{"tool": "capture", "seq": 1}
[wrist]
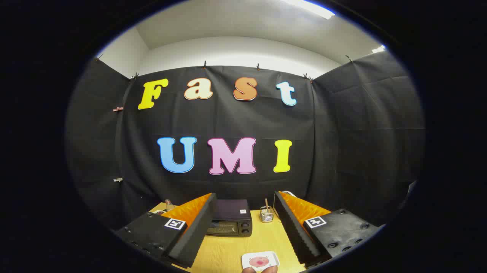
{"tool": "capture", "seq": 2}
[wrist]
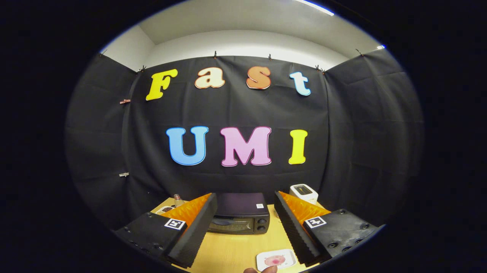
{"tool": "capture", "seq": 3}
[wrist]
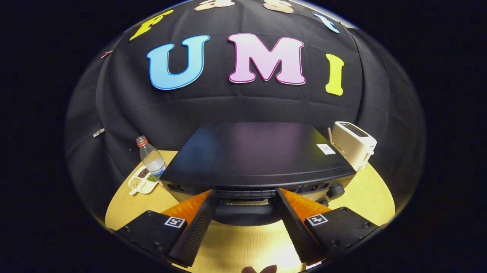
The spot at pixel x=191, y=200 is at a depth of 4in.
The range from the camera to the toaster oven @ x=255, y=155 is 8in.
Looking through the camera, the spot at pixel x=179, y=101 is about 19in away.
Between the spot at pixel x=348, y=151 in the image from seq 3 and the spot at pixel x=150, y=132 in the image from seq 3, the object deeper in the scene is the spot at pixel x=150, y=132 in the image from seq 3.
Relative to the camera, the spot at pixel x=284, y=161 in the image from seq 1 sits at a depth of 37in.
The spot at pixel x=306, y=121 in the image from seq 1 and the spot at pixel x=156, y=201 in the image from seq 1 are 63in apart.
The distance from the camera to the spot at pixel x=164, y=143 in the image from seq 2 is 30in.
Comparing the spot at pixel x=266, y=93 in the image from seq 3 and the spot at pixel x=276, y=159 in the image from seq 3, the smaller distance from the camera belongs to the spot at pixel x=276, y=159 in the image from seq 3.
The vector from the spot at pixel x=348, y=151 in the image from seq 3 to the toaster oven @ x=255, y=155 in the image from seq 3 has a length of 17in.
